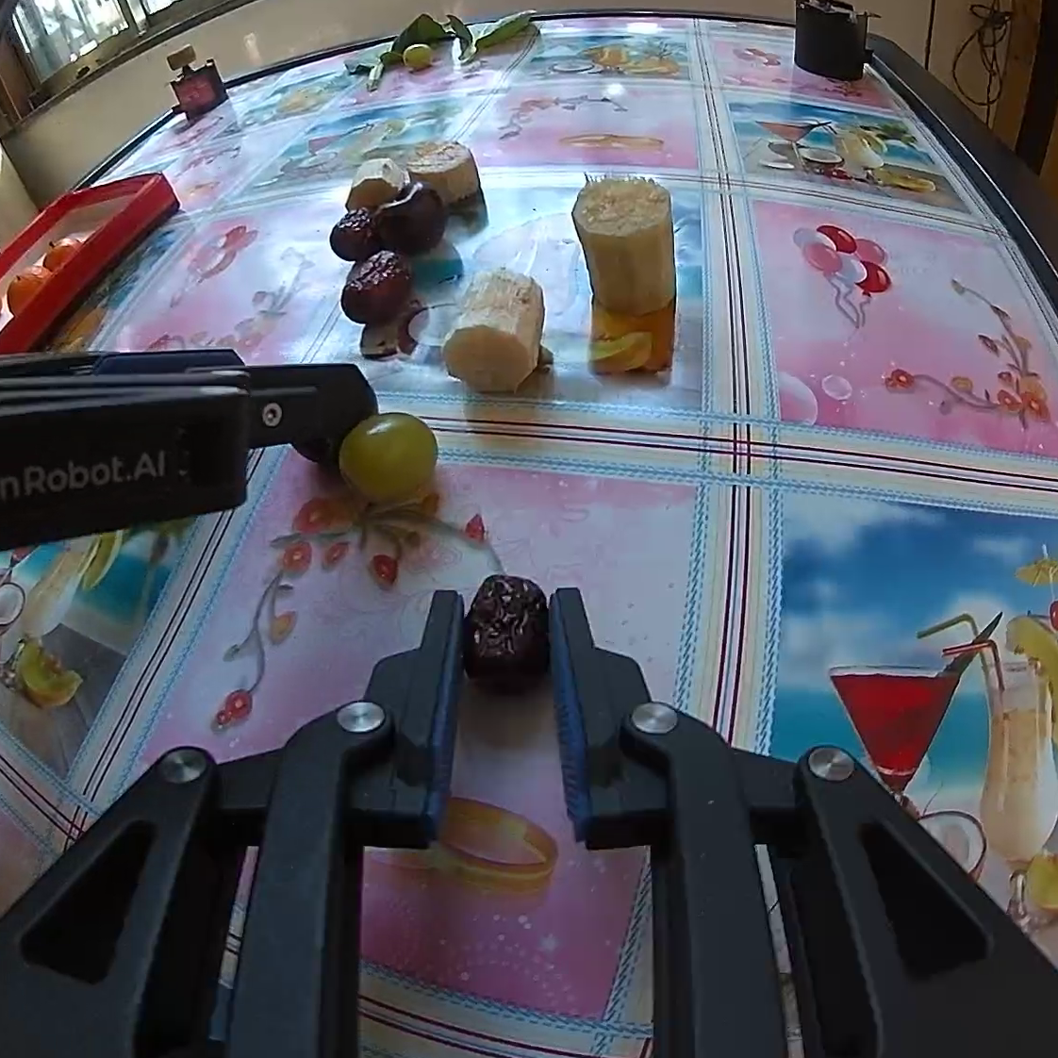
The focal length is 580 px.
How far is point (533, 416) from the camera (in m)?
0.16
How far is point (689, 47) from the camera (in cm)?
34.7
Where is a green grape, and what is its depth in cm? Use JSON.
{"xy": [390, 453], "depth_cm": 13.6}
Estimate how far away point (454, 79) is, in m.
0.36
